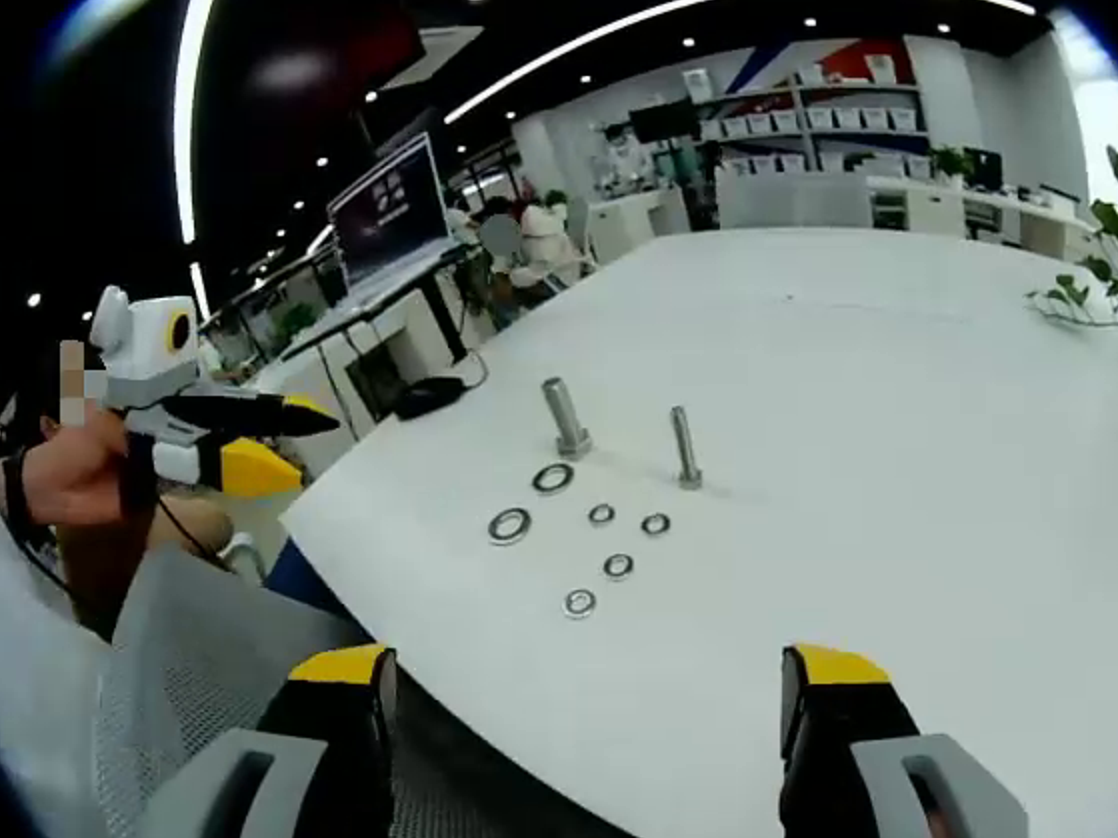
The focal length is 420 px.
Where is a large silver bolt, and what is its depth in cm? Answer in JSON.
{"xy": [573, 439], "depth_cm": 34.5}
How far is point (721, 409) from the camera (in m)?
0.338
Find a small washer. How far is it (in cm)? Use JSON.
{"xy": [511, 525], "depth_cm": 31.2}
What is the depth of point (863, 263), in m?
0.522
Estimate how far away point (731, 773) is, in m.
0.134
